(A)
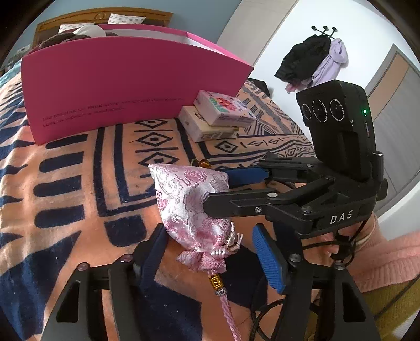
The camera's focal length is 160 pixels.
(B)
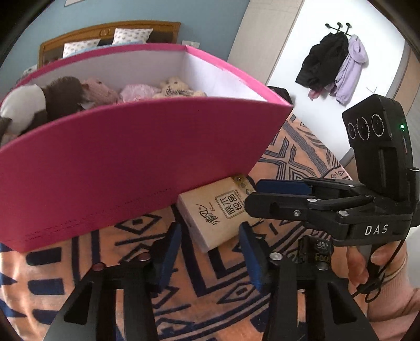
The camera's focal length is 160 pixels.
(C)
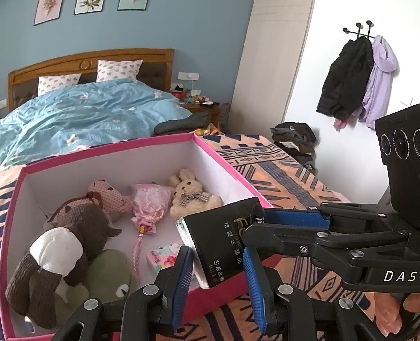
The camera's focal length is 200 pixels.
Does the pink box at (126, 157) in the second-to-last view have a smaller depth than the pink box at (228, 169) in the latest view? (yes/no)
yes
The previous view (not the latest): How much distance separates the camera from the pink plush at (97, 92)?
156 mm
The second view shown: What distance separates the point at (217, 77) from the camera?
179 mm
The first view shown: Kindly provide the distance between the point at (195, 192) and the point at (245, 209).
37 mm
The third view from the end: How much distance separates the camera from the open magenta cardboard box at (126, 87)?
124 mm
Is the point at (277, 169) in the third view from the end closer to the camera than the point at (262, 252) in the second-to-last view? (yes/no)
no
